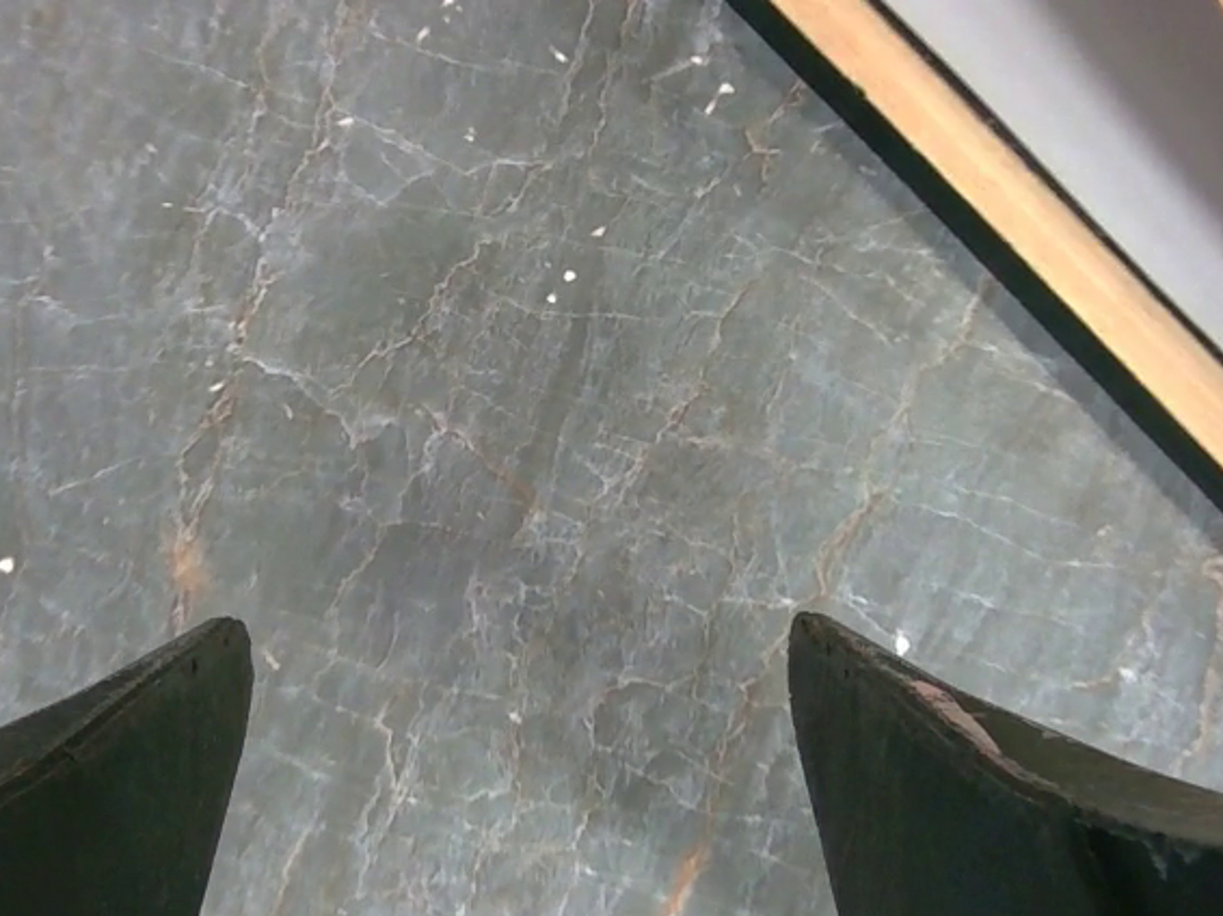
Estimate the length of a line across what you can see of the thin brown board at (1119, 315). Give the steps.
Real size ≈ 1.7 cm
Opposite edges: (1097, 337), (1149, 288)
Size in the image = √((1149 - 1097)² + (337 - 288)²) = 71 px
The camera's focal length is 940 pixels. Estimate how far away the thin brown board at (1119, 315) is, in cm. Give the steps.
Depth = focal length × real size / size in the image = 940 × 1.7 / 71 = 22.5 cm
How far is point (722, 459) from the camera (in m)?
0.248
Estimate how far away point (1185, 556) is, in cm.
23.9
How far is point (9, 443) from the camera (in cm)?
26.8
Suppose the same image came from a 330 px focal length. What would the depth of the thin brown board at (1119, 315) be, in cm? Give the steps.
Depth = focal length × real size / size in the image = 330 × 1.7 / 71 = 7.9 cm
